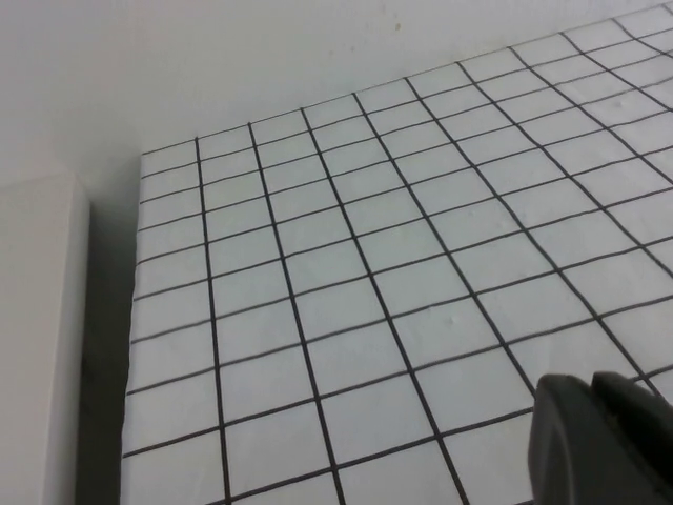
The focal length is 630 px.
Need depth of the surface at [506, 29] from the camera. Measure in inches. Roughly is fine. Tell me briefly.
The camera is separated from the surface at [506, 29] by 24in.
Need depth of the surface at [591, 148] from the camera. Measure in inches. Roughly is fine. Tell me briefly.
The camera is separated from the surface at [591, 148] by 19in.
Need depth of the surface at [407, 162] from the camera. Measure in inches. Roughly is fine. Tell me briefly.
The camera is separated from the surface at [407, 162] by 20in.
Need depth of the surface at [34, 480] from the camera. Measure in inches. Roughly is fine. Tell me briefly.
The camera is separated from the surface at [34, 480] by 13in.
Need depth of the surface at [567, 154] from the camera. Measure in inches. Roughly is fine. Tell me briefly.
The camera is separated from the surface at [567, 154] by 19in.
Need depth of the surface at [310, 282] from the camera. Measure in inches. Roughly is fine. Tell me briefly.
The camera is separated from the surface at [310, 282] by 17in.
